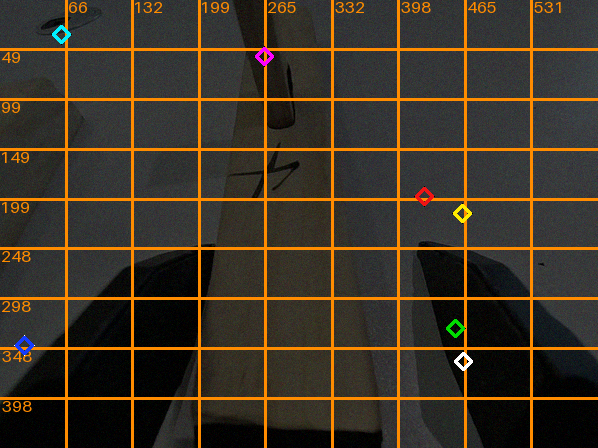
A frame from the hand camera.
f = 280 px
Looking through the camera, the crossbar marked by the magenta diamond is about 8.6 cm away.
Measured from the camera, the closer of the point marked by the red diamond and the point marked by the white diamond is the point marked by the white diamond.
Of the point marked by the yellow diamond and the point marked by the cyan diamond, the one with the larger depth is the point marked by the cyan diamond.
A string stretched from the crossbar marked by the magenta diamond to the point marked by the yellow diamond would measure 9.1 cm.
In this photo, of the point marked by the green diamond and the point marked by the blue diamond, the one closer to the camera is the point marked by the green diamond.
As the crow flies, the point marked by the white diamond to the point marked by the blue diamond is 13.4 cm.
